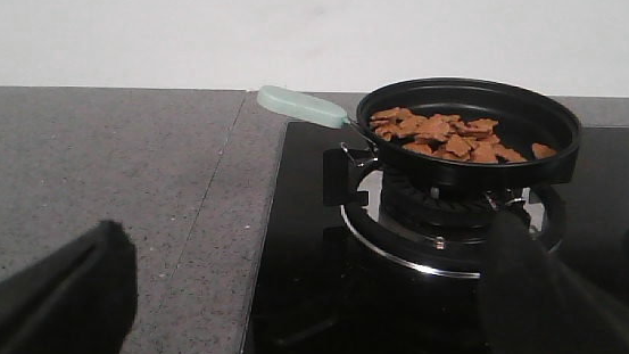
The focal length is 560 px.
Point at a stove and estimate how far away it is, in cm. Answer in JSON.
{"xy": [366, 347], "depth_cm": 33.8}
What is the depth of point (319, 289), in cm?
38.3
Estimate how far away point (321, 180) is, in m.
0.516
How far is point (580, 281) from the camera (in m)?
0.084
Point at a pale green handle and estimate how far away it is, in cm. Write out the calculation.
Pixel: (316, 110)
Edges: (258, 94), (348, 119)
Size in the image = √((348 − 258)² + (119 − 94)²) = 93 px
Actual size ≈ 6.6 cm
Distance from the camera = focal length × actual size ÷ size in the image = 560 × 6.6 ÷ 93 = 39.7 cm
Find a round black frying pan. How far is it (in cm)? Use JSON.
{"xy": [531, 117], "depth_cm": 46.7}
